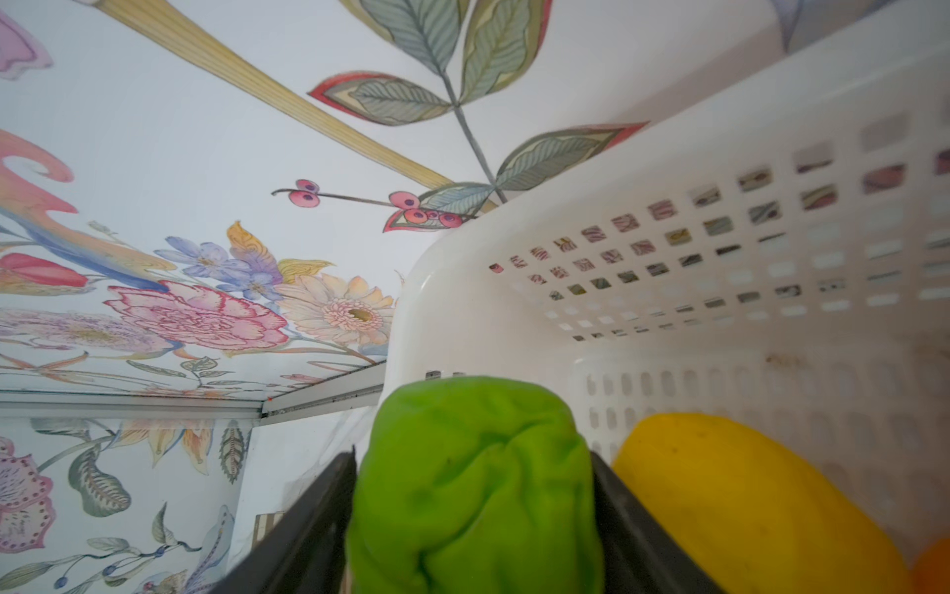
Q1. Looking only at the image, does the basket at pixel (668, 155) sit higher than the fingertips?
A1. Yes.

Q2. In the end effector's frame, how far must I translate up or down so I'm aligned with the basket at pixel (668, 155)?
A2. 7.7 cm up.

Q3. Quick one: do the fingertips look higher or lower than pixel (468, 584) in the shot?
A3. Higher.

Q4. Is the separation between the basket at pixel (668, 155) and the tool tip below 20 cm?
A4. Yes.

